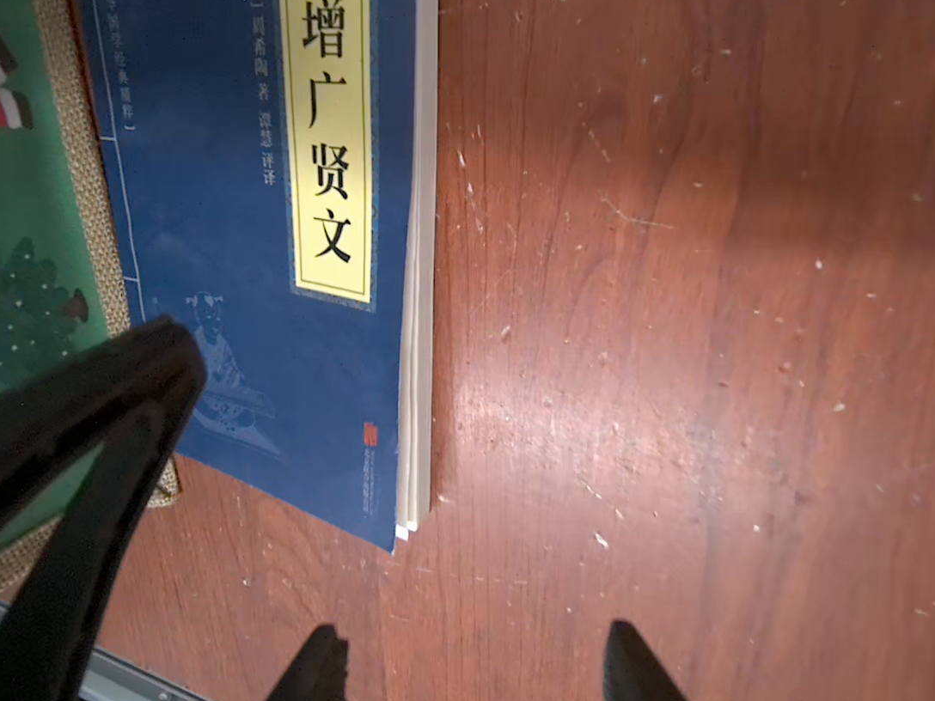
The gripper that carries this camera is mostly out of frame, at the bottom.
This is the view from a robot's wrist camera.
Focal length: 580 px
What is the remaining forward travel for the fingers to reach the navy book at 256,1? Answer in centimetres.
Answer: Moving straight along its axis, the tool tip reaches the level of the navy book at 256,1 after 12.8 centimetres.
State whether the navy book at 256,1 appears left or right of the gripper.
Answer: To center on the navy book at 256,1, the arm must translate left.
